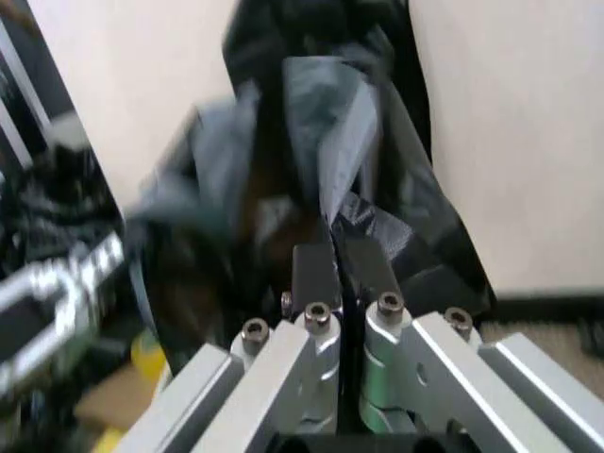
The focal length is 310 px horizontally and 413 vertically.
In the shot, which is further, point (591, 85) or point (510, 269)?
point (510, 269)

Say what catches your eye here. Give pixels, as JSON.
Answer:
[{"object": "bag", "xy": [321, 142]}]

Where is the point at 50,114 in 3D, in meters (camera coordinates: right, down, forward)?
(-0.929, -0.321, 1.142)

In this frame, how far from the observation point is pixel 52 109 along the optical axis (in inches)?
44.68

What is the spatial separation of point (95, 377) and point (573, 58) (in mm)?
939

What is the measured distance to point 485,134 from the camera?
16.94 inches

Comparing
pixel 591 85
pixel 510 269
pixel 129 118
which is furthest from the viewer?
pixel 129 118

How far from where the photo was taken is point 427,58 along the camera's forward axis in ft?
1.401

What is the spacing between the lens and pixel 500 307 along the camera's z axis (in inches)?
20.23

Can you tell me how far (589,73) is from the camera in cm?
36.4

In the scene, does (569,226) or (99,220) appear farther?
(99,220)

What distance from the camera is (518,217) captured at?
1.496ft

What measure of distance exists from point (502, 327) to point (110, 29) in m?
0.824

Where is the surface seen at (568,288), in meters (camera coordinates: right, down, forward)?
(0.419, 0.069, 0.468)

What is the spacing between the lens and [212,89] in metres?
0.553

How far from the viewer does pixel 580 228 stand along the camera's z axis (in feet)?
1.406

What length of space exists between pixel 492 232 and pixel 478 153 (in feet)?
0.337

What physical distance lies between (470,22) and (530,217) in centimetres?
23.2
